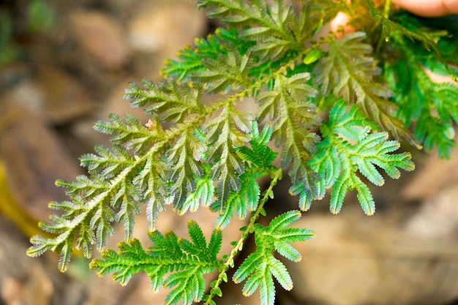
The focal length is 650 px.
What is the depth value of the fern frond at column 293, row 127?
~21.9 cm
Is the separation between the green fern leaf at column 358, row 82 and the camera under 55 cm?
yes
How far off is the point at column 182, row 261 from whoever took this picture?
~22.0 cm
Estimate the camera's range to the point at column 352, row 80.
~23.0 cm
